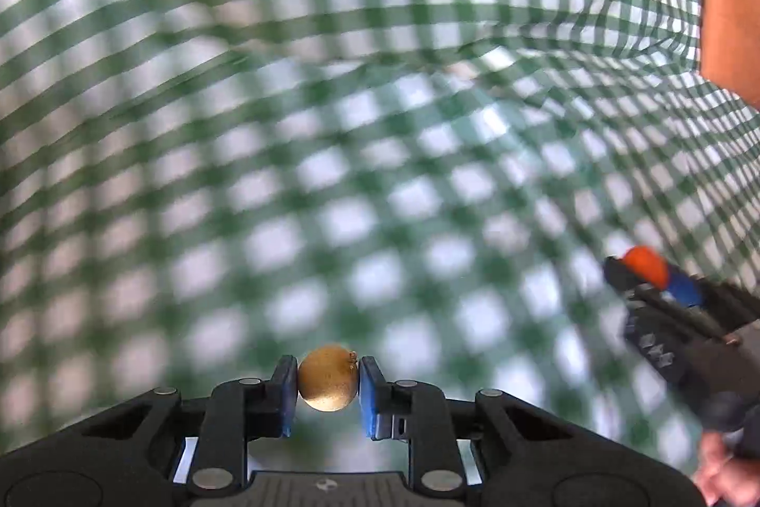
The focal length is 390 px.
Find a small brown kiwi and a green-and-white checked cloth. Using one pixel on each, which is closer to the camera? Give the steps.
Small brown kiwi: at (328, 374), depth ≈ 12.8 cm
Green-and-white checked cloth: at (240, 144), depth ≈ 33.8 cm
Comparison: 12.8 < 33.8
Answer: small brown kiwi
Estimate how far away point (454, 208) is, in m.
0.308
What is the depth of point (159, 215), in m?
0.303
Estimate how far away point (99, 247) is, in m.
0.285
